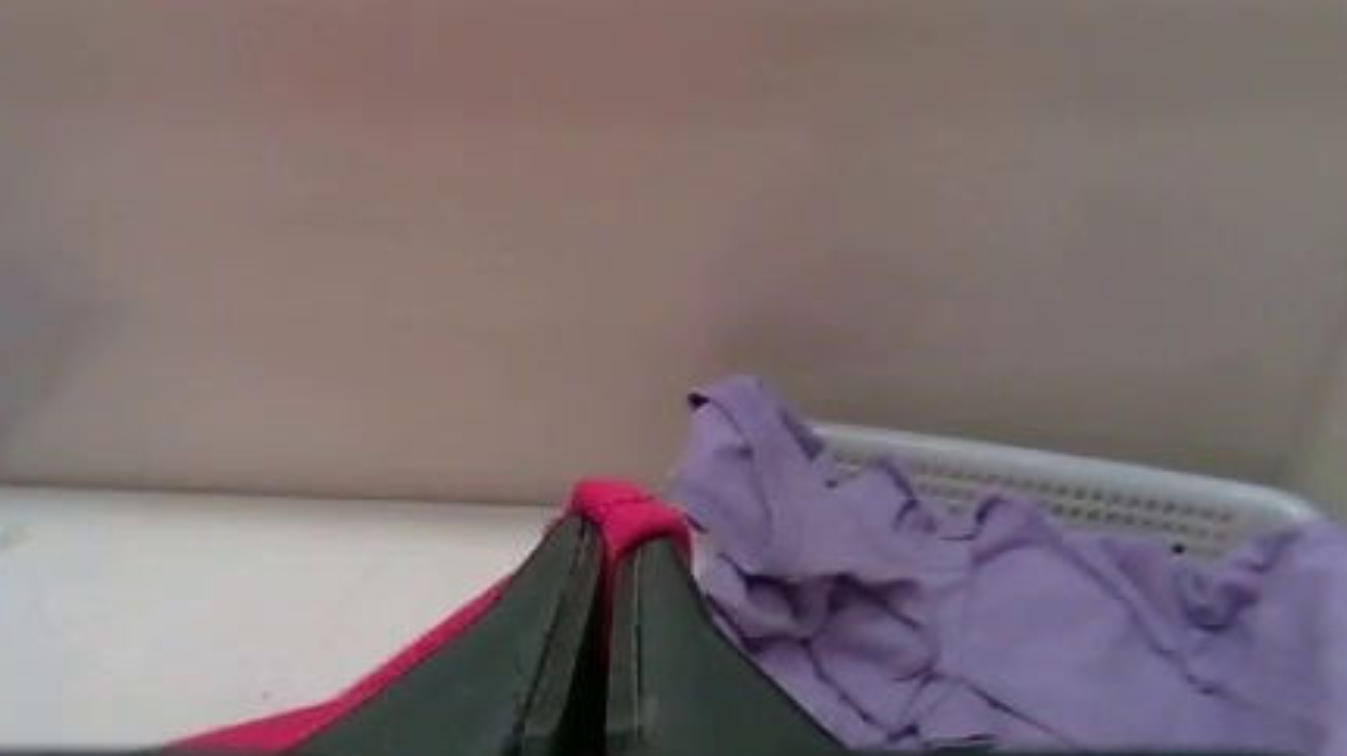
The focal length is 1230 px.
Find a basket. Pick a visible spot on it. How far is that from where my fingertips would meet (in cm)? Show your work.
Where the fingertips would meet: at (611, 555), depth ≈ 14.9 cm
Basket: at (1195, 510), depth ≈ 75.9 cm
Forward = object depth - fingertip depth = 75.9 - 14.9 = 61.0 cm
Right of the fingertips ≈ 33.7 cm
Down from the fingertips ≈ 4.1 cm
Distance = sqrt(forward^2 + right^2 + down^2) = sqrt(61.0^2 + 33.7^2 + 4.1^2) = 69.8 cm
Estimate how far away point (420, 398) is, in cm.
81.1
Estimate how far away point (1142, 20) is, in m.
0.601
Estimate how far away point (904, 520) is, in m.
0.776
